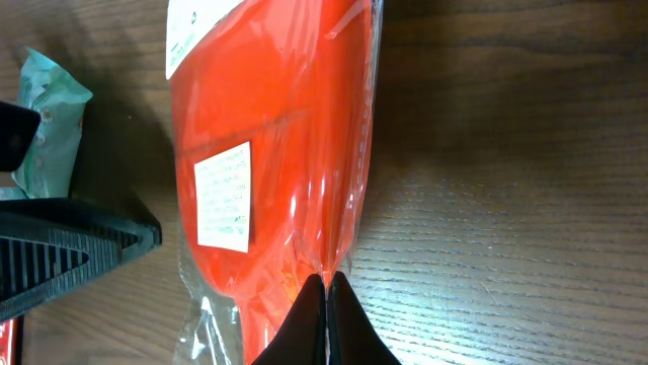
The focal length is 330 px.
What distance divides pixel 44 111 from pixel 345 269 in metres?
0.262

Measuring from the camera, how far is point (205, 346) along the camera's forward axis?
0.223 metres

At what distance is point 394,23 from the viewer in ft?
0.550

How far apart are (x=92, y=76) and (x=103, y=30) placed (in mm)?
39

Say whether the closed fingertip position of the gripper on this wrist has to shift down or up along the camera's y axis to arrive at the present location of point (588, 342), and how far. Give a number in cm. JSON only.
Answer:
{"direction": "down", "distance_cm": 3.2}

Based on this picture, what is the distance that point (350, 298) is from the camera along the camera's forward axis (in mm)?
76

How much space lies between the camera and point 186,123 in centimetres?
22.3

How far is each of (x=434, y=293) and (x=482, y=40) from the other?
0.122 m

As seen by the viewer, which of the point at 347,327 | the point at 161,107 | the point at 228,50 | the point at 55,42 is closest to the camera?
the point at 347,327

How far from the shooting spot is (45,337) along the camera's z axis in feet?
1.016

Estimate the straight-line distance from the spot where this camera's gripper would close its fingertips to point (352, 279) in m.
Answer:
0.088

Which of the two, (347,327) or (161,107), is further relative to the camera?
(161,107)

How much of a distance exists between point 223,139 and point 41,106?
0.171 m

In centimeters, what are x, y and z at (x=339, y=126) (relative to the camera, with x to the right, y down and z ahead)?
(0.9, -2.6, 15.6)

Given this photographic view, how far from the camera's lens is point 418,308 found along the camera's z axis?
164 mm

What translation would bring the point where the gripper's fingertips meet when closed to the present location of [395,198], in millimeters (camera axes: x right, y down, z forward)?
(38, -26, 73)

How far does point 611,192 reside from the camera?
0.131m

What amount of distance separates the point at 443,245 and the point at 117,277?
25.2cm

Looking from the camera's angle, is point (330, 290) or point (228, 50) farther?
point (228, 50)

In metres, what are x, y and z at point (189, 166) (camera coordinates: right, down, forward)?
(-0.088, -0.010, 0.220)

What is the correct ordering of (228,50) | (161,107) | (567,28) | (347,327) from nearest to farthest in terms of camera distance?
(347,327), (567,28), (228,50), (161,107)

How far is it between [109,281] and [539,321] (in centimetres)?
29.8

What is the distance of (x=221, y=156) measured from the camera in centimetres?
20.4

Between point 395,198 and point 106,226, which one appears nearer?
point 395,198

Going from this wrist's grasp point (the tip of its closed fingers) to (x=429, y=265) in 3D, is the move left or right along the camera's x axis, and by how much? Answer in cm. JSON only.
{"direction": "right", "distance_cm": 5.4}

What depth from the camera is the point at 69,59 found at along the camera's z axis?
0.290 metres

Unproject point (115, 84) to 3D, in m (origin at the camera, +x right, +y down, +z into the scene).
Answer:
(-0.166, -0.078, 0.263)
